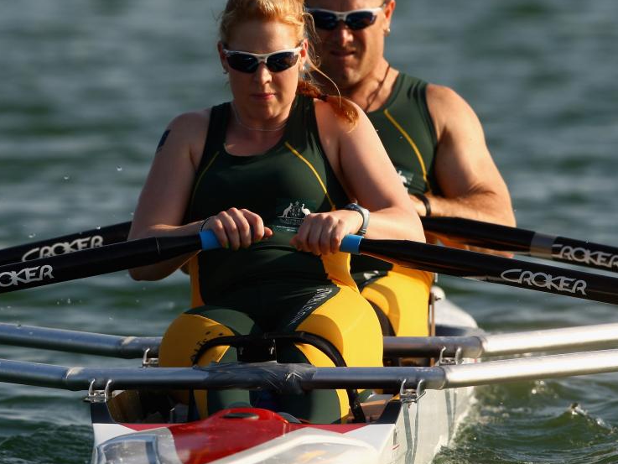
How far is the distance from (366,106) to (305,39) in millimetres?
2425

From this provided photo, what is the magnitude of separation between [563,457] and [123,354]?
1852 mm

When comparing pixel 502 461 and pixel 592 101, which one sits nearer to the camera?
pixel 502 461

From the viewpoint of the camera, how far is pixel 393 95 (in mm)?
12023

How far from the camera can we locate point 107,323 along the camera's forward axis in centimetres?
1569

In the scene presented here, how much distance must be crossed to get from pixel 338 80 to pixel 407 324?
1499 mm

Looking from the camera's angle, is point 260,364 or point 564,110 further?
point 564,110

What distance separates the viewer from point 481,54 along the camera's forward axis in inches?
1282

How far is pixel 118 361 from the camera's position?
13.9 metres

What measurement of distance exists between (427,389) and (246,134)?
1164 mm

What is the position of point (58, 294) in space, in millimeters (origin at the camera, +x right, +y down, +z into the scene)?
(-1561, 392, 16849)

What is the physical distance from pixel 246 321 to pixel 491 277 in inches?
45.2

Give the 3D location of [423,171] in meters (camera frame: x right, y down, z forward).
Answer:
(0.51, -0.27, 12.01)

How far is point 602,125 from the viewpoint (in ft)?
84.6

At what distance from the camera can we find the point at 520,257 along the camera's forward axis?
16.3 metres

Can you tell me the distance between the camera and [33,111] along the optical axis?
27233 mm

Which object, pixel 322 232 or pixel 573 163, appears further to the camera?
pixel 573 163

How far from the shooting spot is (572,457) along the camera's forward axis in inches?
429

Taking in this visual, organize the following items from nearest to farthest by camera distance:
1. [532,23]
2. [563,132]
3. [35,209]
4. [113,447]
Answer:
[113,447] → [35,209] → [563,132] → [532,23]

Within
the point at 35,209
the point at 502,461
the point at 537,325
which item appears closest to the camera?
the point at 502,461

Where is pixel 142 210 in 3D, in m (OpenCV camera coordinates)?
(-0.61, -0.08, 9.92)

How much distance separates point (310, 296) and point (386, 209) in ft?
1.96

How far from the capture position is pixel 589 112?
27.0 m
